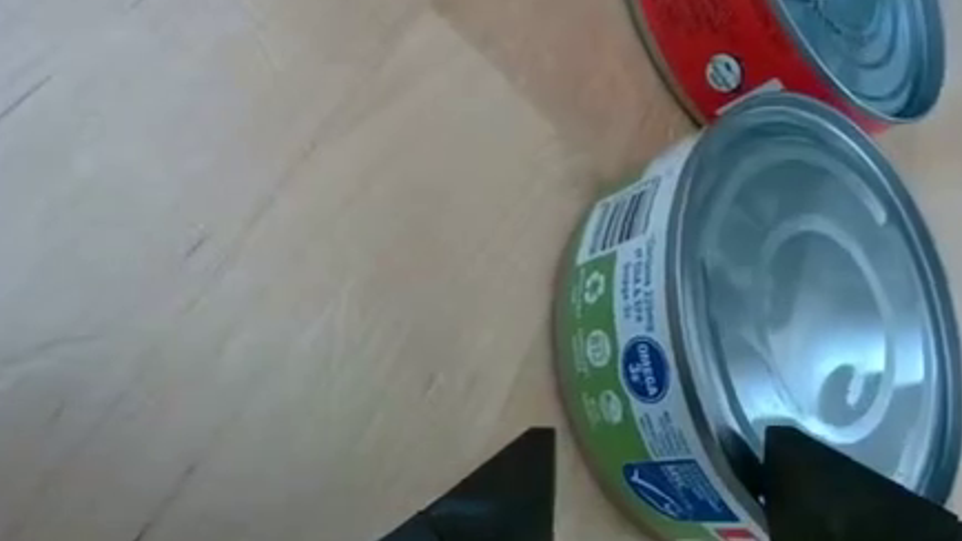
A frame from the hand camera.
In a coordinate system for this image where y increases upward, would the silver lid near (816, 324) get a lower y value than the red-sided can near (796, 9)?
yes

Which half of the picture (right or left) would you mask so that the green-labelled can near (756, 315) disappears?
right

